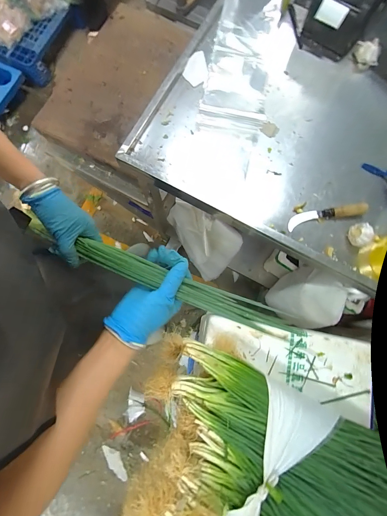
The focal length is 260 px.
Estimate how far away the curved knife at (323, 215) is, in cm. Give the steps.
Edges: (287, 224), (368, 205)
True size across the line of sight ≈ 19.0 cm
Apparent size = √((368 - 287)² + (224 - 205)²) = 83 px
Distance from the camera = focal length · true size / apparent size = 260 · 19.0 / 83 = 59.5 cm
